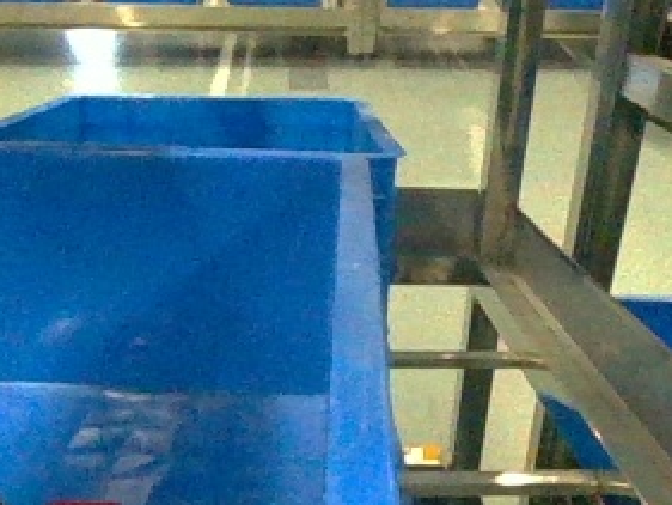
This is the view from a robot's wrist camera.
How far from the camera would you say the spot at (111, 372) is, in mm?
653 millimeters
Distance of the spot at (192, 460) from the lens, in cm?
57.0 centimeters
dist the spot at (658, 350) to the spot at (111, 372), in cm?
36.9 centimeters
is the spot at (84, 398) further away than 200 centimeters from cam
No
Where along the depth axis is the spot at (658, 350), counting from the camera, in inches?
25.3 inches
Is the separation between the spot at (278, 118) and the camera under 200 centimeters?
Yes
